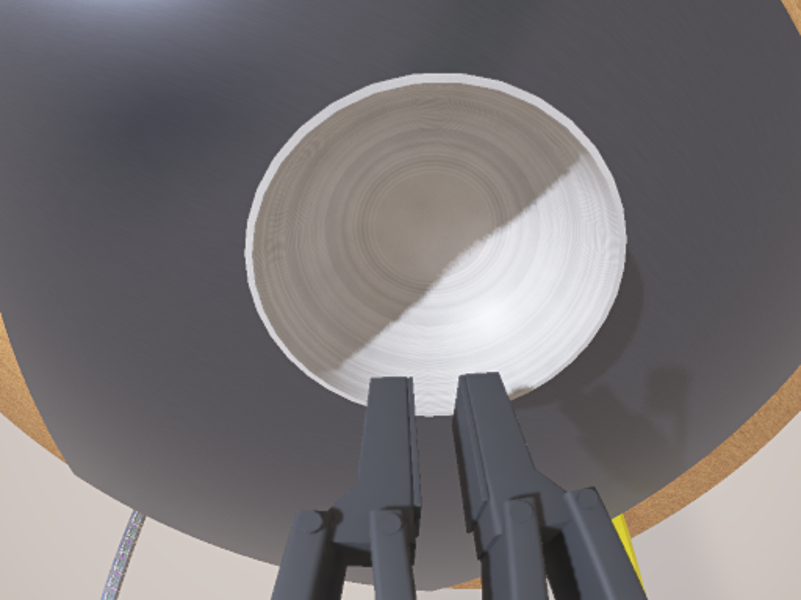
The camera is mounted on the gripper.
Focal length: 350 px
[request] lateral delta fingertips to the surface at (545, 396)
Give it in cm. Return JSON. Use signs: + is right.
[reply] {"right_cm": 11}
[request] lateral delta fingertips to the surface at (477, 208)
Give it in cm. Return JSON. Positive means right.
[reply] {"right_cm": 3}
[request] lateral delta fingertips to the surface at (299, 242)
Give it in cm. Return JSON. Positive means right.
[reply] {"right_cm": -5}
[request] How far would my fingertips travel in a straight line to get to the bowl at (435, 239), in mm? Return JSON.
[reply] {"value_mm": 107}
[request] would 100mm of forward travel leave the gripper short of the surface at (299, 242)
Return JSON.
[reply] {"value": false}
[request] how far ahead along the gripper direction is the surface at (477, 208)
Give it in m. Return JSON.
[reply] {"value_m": 0.11}
